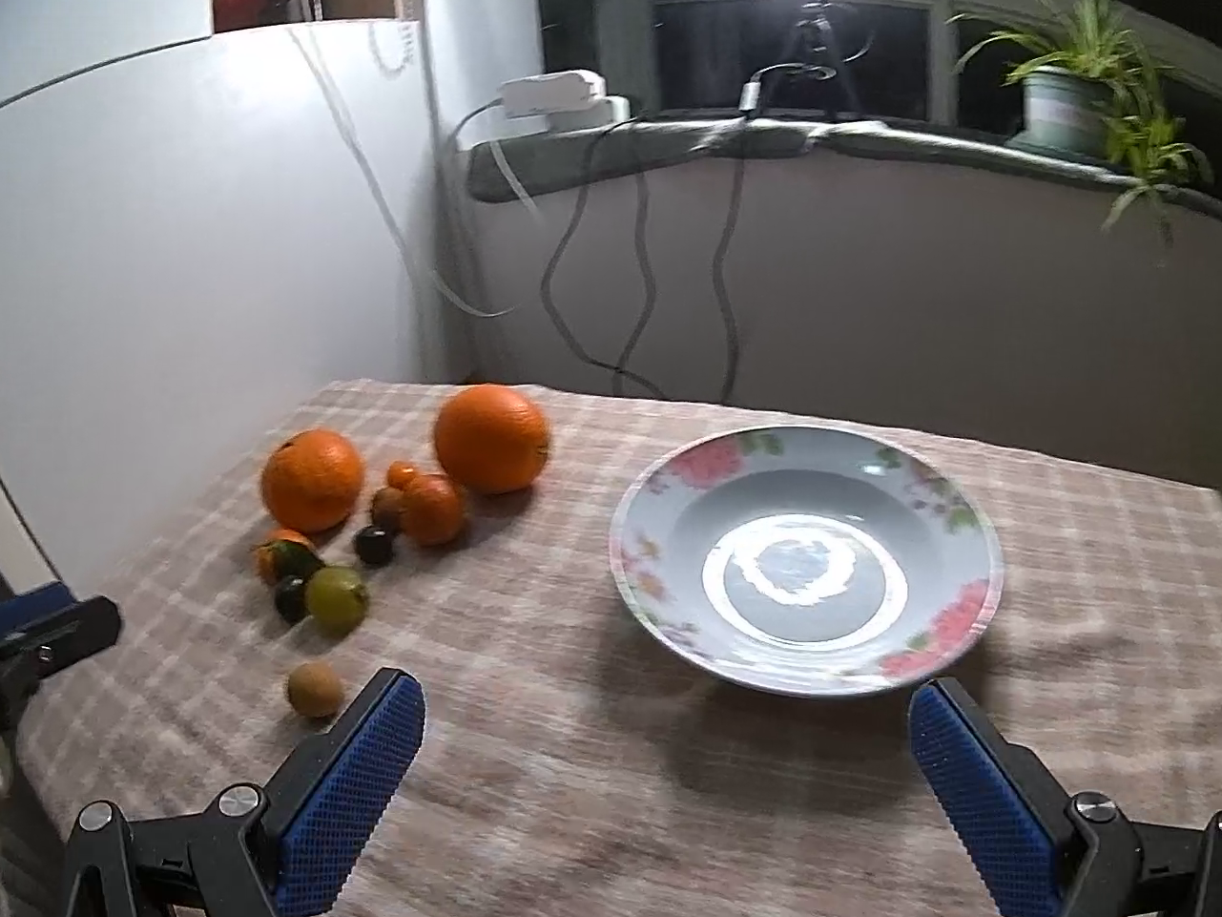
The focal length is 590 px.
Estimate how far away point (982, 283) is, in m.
0.538
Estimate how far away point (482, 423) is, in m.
0.323
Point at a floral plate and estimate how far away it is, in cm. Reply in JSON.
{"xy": [798, 560], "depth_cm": 28.7}
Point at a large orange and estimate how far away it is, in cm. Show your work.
Location: (491, 431)
Opposite edges: (492, 385), (492, 493)
Apparent span = 493 - 385 = 108 px
True span: about 6.4 cm
Depth = focal length * true span / apparent span = 590 * 6.4 / 108 = 35.0 cm
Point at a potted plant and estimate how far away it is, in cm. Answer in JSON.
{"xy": [1068, 116], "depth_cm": 41.9}
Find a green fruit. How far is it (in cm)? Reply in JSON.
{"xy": [337, 594], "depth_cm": 26.6}
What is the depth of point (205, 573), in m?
0.309
